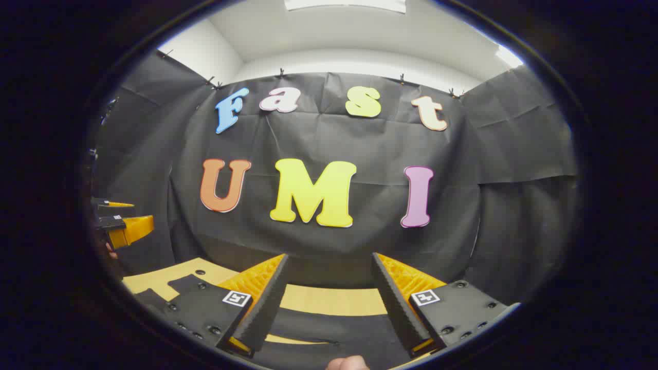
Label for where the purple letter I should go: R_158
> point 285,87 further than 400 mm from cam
yes
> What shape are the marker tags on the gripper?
They are square.
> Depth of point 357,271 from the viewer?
Point 357,271 appears at a camera distance of 664 mm.
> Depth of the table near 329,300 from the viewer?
The distance between the lens and the table near 329,300 is 548 mm.
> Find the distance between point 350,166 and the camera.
The camera sees point 350,166 at a depth of 717 mm.
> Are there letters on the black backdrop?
Yes, there are colourful letters on the black backdrop.
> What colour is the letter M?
The letter M is yellow.
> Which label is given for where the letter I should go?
R_158
